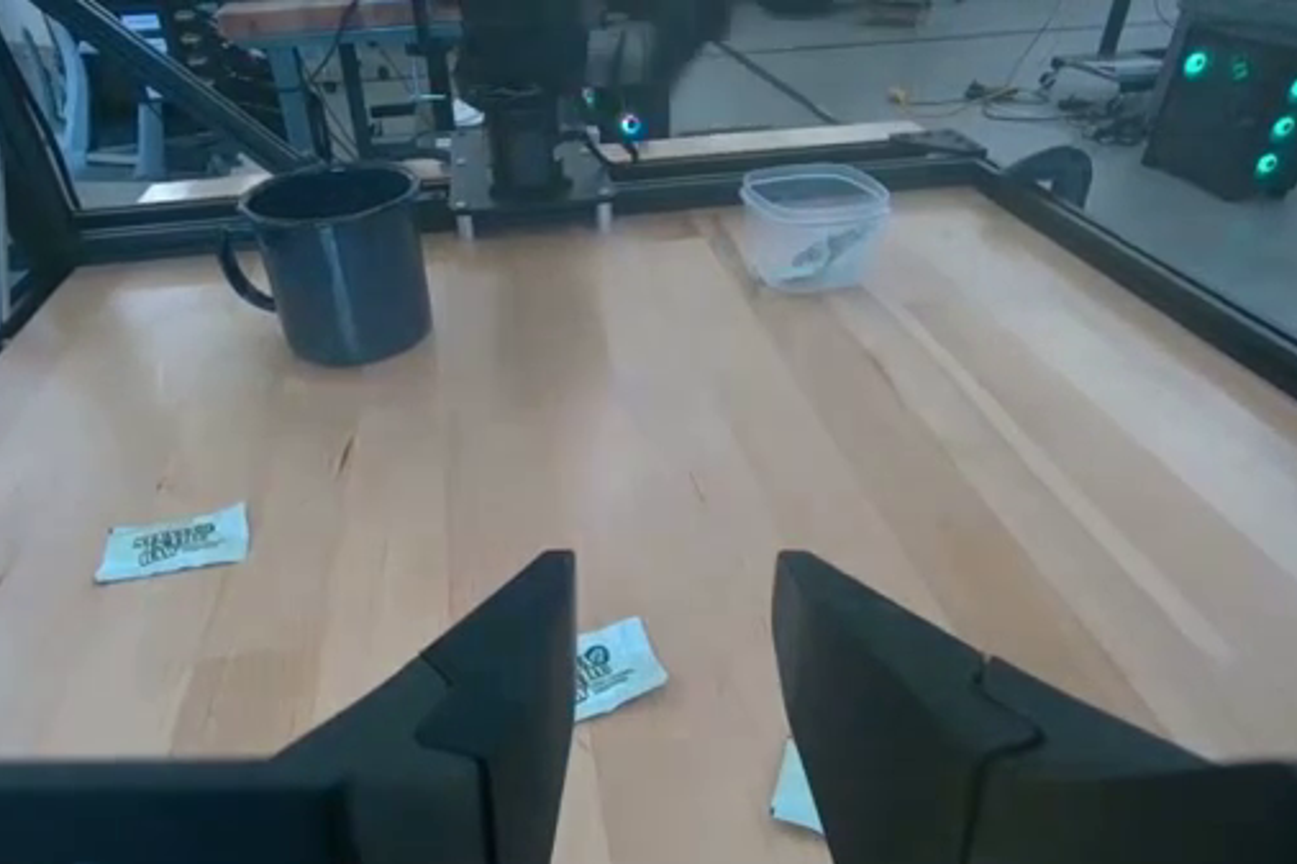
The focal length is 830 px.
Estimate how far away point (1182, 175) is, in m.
3.423
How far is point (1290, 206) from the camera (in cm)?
306.7
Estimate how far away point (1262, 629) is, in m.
0.303
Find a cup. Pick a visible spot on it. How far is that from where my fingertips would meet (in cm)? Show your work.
Where the fingertips would meet: pixel (689, 604), depth ~ 10.9 cm
Cup: pixel (816, 224), depth ~ 52.2 cm
Ahead = object depth - fingertip depth = 52.2 - 10.9 = 41.3 cm
Right of the fingertips ~ 12.1 cm
Down from the fingertips ~ -17.0 cm
Straight-line distance = sqrt(ahead**2 + right**2 + down**2) = sqrt(41.3**2 + 12.1**2 + (-17.0)**2) = 46.3 cm
